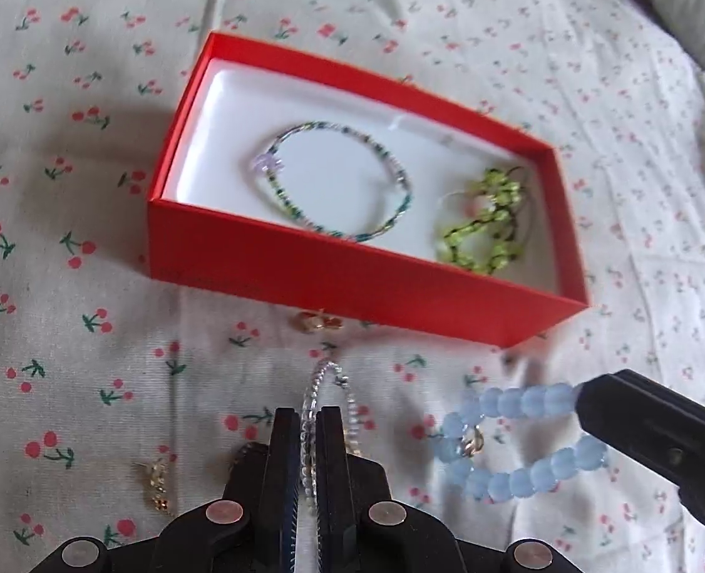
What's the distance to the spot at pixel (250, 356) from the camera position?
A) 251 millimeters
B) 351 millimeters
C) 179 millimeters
C
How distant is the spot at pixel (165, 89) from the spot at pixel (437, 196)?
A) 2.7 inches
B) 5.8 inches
B
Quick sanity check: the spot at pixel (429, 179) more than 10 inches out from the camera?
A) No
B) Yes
A
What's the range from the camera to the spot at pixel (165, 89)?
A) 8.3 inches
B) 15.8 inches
A
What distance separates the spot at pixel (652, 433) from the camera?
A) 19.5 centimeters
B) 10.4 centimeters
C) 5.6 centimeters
B
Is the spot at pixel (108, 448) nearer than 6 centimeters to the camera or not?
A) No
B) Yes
A
